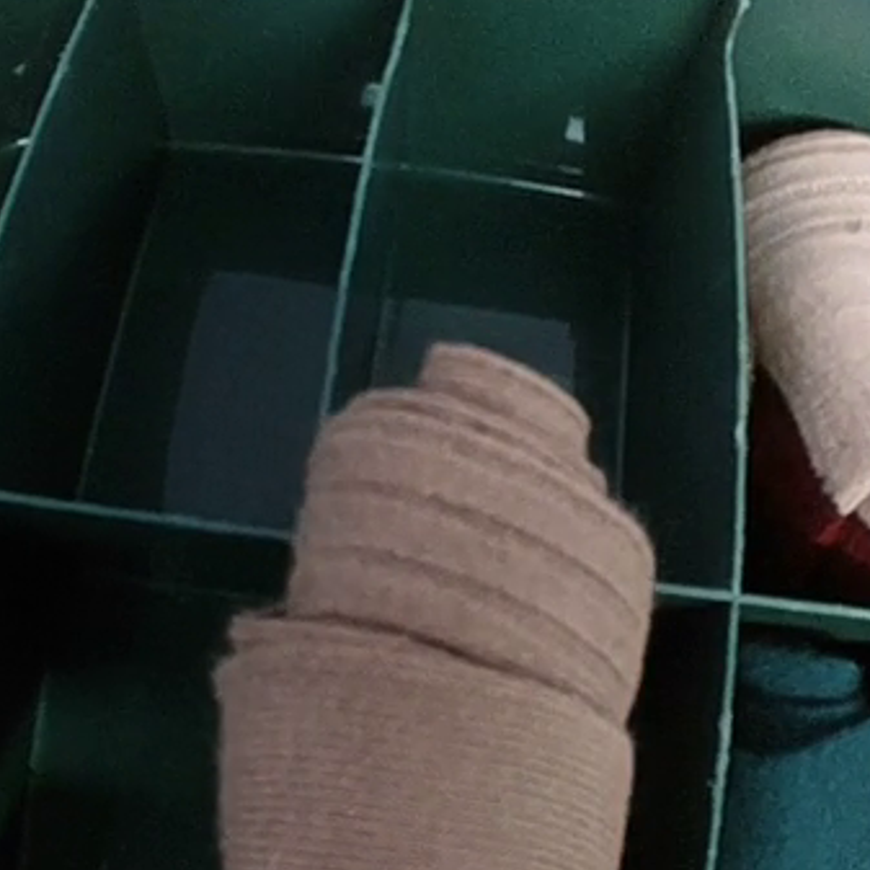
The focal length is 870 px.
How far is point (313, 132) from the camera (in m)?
0.199
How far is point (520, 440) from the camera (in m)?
0.085
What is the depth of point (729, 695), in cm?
11.5
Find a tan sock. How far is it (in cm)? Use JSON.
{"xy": [427, 757], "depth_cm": 7.3}
